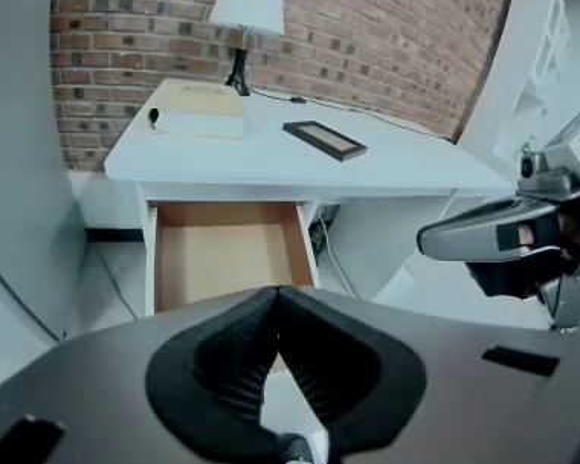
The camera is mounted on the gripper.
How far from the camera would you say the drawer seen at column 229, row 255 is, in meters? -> Approx. 0.496 m
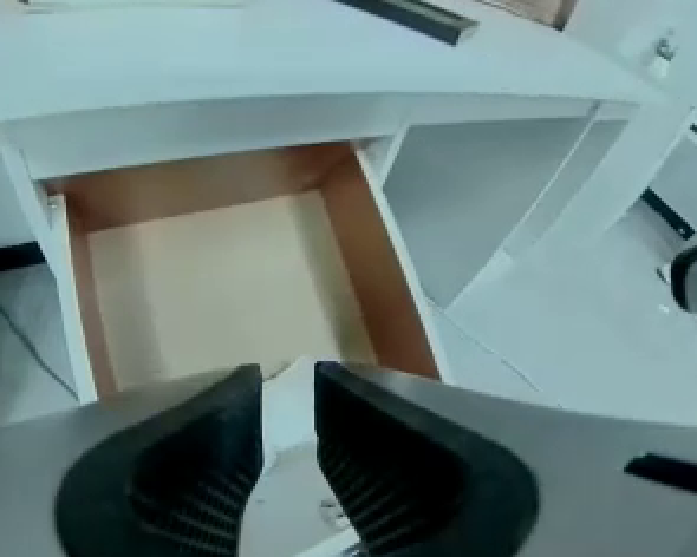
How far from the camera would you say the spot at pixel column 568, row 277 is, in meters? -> Approx. 1.361 m
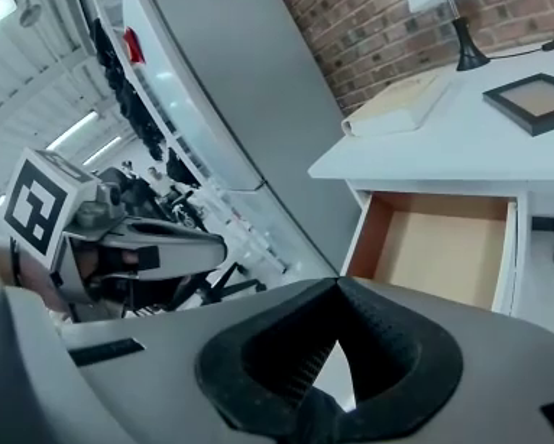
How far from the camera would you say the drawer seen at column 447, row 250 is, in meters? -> Approx. 0.354 m
